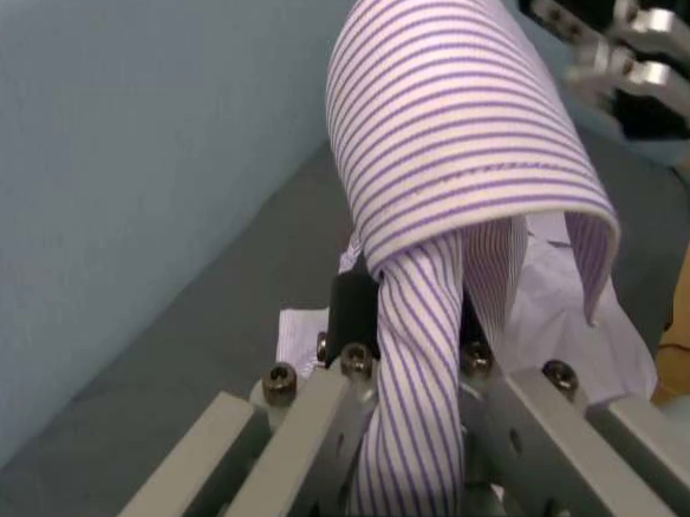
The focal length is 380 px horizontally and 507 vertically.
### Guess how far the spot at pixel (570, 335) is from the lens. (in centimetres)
47.1

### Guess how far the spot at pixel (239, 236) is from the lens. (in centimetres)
66.3

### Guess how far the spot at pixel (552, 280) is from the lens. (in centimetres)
52.1

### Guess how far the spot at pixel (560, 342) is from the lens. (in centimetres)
46.6

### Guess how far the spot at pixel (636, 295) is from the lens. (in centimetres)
52.7

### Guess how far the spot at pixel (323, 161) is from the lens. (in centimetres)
76.2

